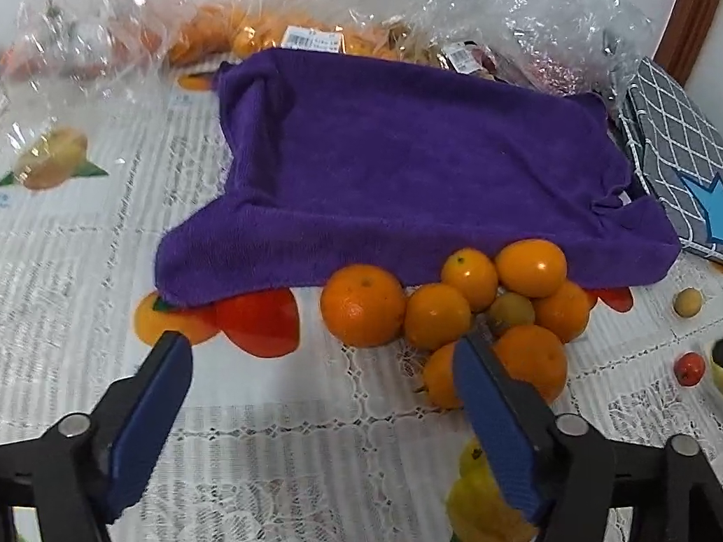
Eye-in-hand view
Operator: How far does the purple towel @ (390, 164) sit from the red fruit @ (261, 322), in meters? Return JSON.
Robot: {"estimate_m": 0.157}
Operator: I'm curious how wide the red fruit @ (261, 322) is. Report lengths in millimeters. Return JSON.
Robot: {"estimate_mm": 39}
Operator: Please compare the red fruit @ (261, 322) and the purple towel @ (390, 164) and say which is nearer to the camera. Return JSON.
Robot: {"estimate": "red fruit"}
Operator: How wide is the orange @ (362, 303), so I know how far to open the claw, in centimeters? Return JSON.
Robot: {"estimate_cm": 4.1}
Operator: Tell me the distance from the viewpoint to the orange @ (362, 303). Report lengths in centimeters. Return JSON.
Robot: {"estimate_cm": 19.6}
